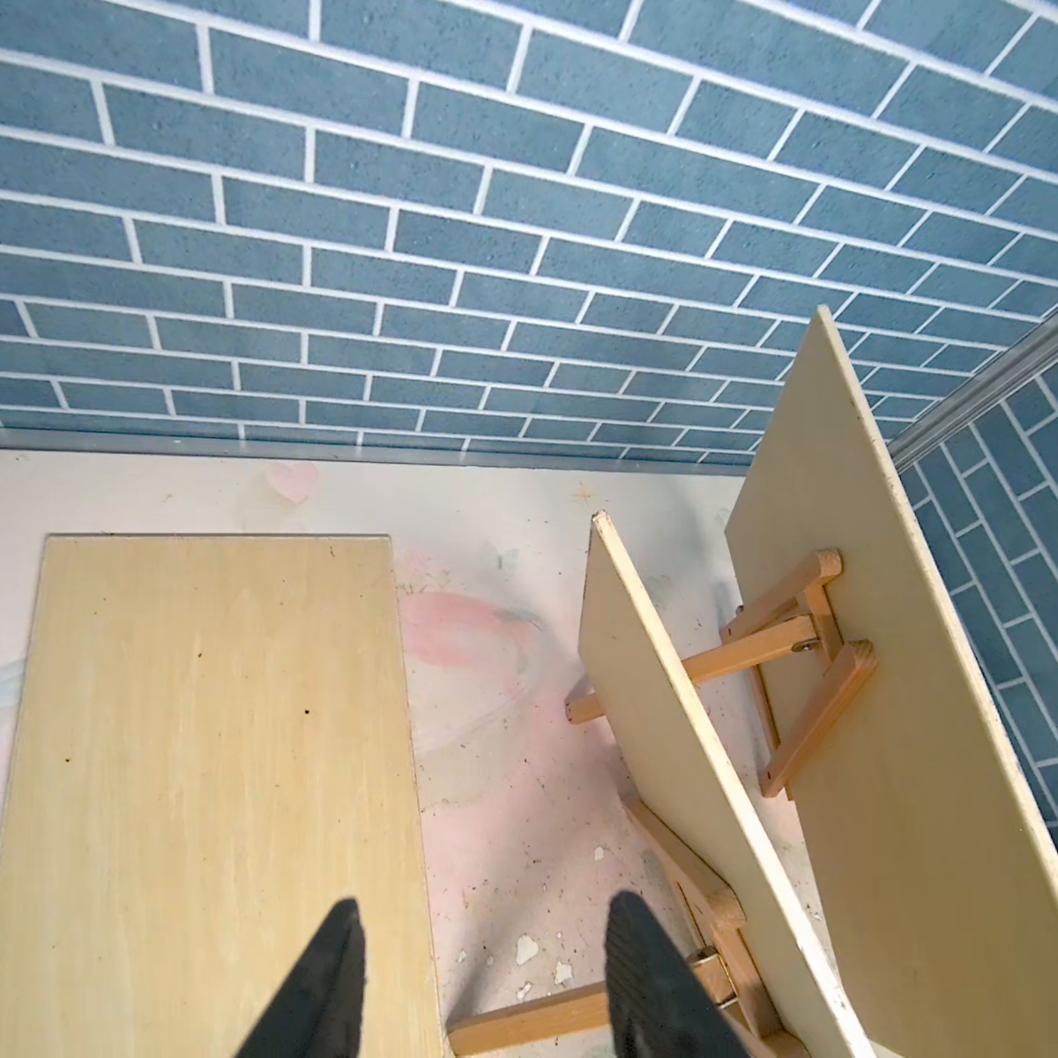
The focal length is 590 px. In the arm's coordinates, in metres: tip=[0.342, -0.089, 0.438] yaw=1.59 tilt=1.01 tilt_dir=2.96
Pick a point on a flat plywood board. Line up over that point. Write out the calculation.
Flat plywood board: pixel (207, 778)
Going straight down, the gripper lands at: (319, 920)
Error right in the image ≈ -0.098 m
Error up in the image ≈ 0.093 m
Image right, in the arm's axes = (cos(yaw), sin(yaw)) = (cos(1.59), sin(1.59)) = (-0.019, 1.000)
Image up, in the arm's axes = (-sin(yaw), cos(yaw)) = (-1.000, -0.019)
Move = error right · image right + error up · image up = -0.098 · (-0.019, 1.000) + 0.093 · (-1.000, -0.019) = (-0.091, -0.100) m
Goal = tip + move = (0.342, -0.089) + (-0.091, -0.100) = (0.251, -0.189) m
Length of the move = √((-0.091)² + (-0.100)²) = 0.135 m
Lined up before the move (within 0.02 m)? 0.135 ≥ 0.02, so no
